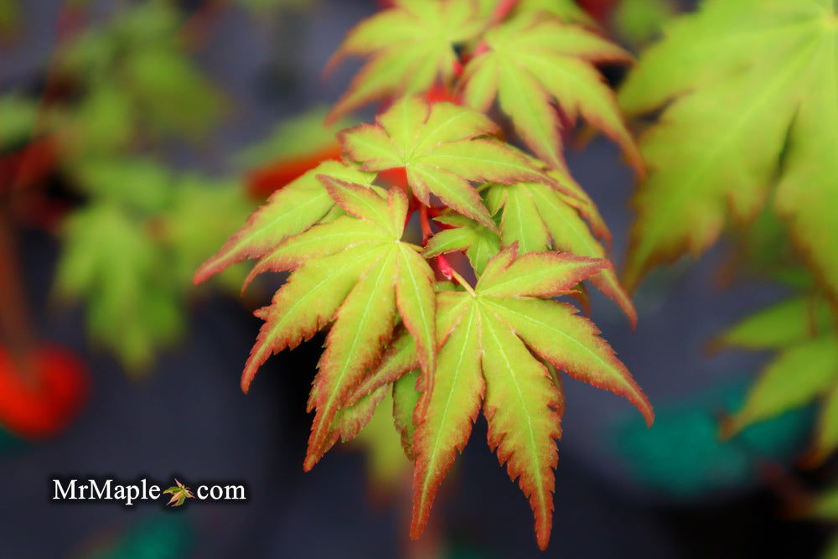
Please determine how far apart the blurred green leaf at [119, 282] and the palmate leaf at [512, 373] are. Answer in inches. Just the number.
7.3
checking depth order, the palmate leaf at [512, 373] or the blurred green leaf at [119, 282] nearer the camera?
palmate leaf
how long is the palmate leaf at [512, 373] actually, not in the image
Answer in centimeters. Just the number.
5.4
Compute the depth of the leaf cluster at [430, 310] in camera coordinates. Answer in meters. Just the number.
0.164
